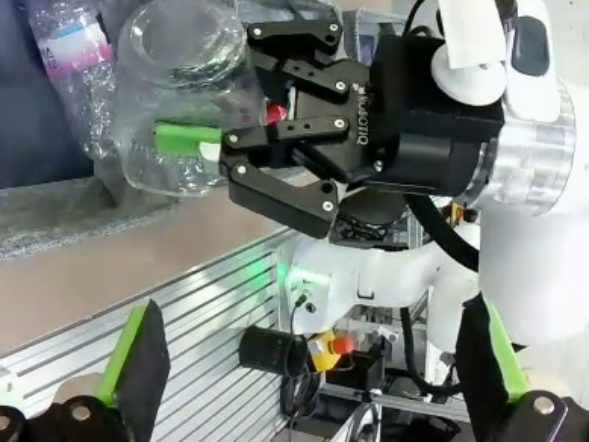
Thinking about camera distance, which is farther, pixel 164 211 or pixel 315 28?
pixel 164 211

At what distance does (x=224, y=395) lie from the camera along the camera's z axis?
0.95 meters

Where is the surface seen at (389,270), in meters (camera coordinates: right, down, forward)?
(0.183, 0.096, 1.039)

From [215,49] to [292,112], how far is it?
0.06 meters

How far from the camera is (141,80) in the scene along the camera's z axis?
0.881 feet

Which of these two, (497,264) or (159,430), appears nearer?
(497,264)

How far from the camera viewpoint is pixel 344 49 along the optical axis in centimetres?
80.0

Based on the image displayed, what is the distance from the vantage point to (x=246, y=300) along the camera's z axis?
99.4 cm

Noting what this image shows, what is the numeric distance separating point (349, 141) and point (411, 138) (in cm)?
3.5

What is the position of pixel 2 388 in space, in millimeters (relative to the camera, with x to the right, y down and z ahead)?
(-320, 191, 528)

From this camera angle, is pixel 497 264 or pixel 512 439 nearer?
pixel 512 439

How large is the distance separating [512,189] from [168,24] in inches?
8.25

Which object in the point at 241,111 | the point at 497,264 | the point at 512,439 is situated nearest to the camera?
the point at 512,439

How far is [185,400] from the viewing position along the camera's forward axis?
845 mm

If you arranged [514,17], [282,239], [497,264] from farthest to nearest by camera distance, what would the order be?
[282,239] → [497,264] → [514,17]

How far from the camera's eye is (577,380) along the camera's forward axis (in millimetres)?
3688

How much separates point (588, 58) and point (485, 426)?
3.78 metres

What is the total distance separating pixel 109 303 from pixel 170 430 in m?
0.41

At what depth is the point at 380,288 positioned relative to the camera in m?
1.04

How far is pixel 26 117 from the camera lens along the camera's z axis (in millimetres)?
384

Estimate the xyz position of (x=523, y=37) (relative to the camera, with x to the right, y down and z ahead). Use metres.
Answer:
(0.121, -0.095, 0.260)

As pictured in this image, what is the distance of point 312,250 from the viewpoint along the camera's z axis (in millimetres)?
1112

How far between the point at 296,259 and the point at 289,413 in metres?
0.35
